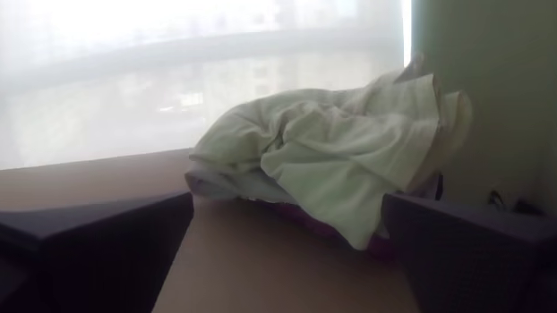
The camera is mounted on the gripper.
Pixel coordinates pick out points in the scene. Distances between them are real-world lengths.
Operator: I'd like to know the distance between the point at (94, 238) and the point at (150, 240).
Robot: Around 23 millimetres
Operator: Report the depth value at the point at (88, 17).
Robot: Around 607 millimetres
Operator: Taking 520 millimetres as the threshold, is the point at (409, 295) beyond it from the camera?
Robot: No
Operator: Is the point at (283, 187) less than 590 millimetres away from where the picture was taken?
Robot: Yes
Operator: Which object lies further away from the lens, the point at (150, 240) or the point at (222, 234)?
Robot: The point at (222, 234)
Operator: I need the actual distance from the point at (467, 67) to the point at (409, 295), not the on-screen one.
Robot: Around 775 millimetres
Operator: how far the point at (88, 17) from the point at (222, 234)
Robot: Around 658 millimetres
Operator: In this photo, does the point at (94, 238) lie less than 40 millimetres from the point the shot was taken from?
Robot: No
